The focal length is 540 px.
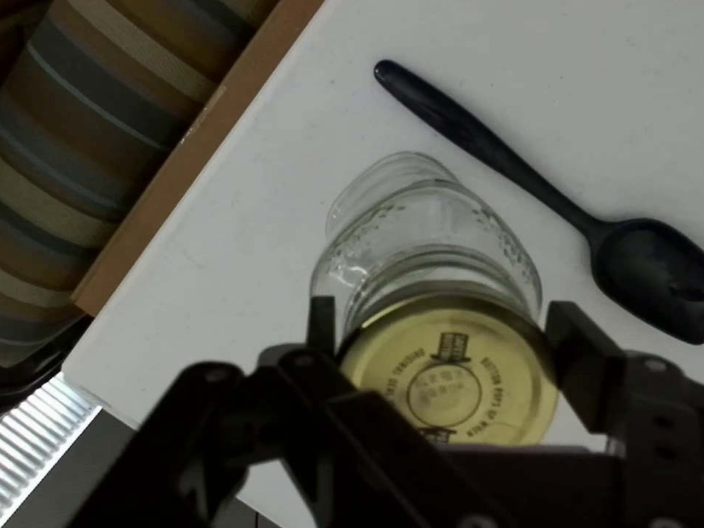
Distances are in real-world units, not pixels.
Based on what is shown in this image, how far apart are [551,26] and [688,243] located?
14.5 centimetres

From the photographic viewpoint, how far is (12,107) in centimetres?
37.5

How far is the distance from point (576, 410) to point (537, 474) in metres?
0.062

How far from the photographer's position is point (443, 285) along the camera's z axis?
5.90 inches

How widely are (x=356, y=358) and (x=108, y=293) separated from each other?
293mm

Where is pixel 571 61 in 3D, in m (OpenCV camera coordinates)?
(0.122, -0.112, 0.301)

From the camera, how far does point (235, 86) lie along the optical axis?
13.55 inches

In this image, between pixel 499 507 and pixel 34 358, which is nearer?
pixel 499 507

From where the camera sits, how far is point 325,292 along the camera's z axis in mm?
185

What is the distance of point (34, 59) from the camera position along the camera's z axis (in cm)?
36.7

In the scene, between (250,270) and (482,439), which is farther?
(250,270)

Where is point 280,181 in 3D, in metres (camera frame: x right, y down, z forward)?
(-0.044, -0.050, 0.327)

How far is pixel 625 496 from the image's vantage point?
7.8 centimetres

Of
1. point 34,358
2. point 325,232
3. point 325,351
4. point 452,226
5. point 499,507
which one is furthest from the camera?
point 34,358

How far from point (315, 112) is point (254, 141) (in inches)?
1.62

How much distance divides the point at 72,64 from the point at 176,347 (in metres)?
0.201

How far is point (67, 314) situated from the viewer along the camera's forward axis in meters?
0.460

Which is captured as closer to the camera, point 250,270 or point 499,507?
point 499,507

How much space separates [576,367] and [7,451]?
2.952 feet

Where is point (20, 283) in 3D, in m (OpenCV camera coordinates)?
(-0.253, 0.015, 0.409)

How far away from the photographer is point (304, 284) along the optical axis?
1.136ft

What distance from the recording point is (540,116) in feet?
1.017

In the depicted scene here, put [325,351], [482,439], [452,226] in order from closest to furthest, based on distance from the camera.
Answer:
[325,351] < [482,439] < [452,226]
